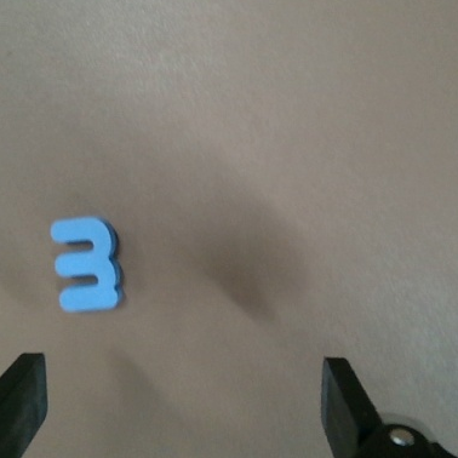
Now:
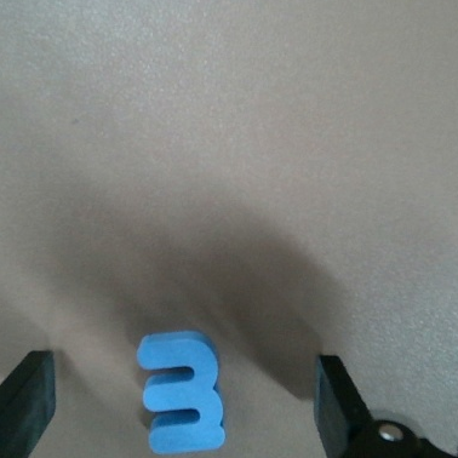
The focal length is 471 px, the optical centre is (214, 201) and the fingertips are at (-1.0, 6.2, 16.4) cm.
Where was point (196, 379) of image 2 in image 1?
[95, 251]
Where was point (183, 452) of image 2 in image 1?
[86, 310]
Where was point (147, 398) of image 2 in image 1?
[58, 265]
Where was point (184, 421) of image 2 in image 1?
[87, 284]
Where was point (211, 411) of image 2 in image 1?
[107, 277]
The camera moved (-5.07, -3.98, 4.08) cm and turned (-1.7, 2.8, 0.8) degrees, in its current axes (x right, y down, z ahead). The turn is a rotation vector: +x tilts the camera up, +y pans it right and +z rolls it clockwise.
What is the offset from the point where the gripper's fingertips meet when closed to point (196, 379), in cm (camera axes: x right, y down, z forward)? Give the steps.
Match in image 1: (95, 251)
Lens distortion: small
Corrected for the turn = (95, 251) rotated by (1.7, -2.8, -0.8) degrees = (71, 239)
Disparity in y = 239 - 379 = -140 px
Pixels from centre = 239 - 201 = 38 px
Depth = (focal length * move down - pixels from centre * move ahead) / disparity = (471 * (-3.98) - 38 * 4.08) / (-140) = (-1874.58 - 155.04) / (-140) = -2029.62 / (-140) = 14.5 cm
Right of the camera = (x - centre x) * depth / focal length = (196 - 214) * 14.5 / 471 = -0.6 cm
Down from the camera = (y - centre y) * depth / focal length = (379 - 201) * 14.5 / 471 = 5.5 cm
Offset = (right, down, depth) - fingertips = (-0.6, 5.5, 14.5) - (-1.0, 6.2, 16.4) = (0.4, -0.7, -1.9) cm
Between the fingers? yes
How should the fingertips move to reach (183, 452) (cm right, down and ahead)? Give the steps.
Match in image 1: (86, 310)
Lens distortion: small
Corrected for the turn = (86, 310) rotated by (1.7, -2.8, -0.8) degrees = (63, 299)
Disparity in y = 299 - 452 = -153 px
Pixels from centre = 299 - 201 = 98 px
Depth = (focal length * move down - pixels from centre * move ahead) / disparity = (471 * (-3.98) - 98 * 4.08) / (-153) = (-1874.58 - 399.84) / (-153) = -2274.42 / (-153) = 14.9 cm
Right of the camera = (x - centre x) * depth / focal length = (183 - 214) * 14.9 / 471 = -1.0 cm
Down from the camera = (y - centre y) * depth / focal length = (452 - 201) * 14.9 / 471 = 7.9 cm
Offset = (right, down, depth) - fingertips = (-1.0, 7.9, 14.9) - (-1.0, 6.2, 16.4) = (0.0, 1.7, -1.5) cm
Between the fingers? maybe
